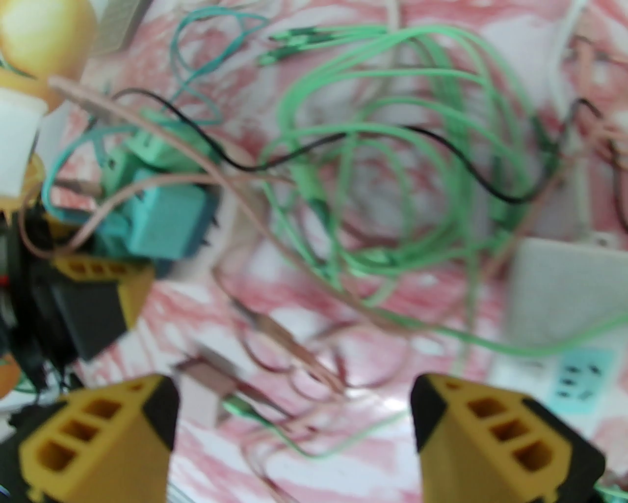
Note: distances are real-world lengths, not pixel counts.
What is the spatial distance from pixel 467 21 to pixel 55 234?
276mm

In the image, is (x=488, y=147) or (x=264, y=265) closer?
(x=488, y=147)

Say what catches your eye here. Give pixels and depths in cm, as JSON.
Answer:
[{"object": "white power strip", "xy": [564, 305], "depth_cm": 9.7}]

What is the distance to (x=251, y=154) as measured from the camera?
8.37 inches

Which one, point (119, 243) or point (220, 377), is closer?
point (119, 243)

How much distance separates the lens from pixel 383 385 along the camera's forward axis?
0.167 meters

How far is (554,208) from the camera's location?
123 mm

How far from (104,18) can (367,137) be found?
1.486ft

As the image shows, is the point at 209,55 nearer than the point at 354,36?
No

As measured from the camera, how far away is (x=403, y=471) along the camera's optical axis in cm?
15.7

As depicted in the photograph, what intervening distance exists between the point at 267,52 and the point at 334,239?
0.135m

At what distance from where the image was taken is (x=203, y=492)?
0.246 metres

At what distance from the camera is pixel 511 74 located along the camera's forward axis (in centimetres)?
13.0

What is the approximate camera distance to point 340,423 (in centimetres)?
17.9

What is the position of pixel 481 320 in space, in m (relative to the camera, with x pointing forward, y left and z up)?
(0.143, -0.095, -0.042)

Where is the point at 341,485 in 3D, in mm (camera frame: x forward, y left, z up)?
(177, -33, -172)

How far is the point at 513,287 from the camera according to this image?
113 mm

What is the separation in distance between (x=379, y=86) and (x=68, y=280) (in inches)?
7.55
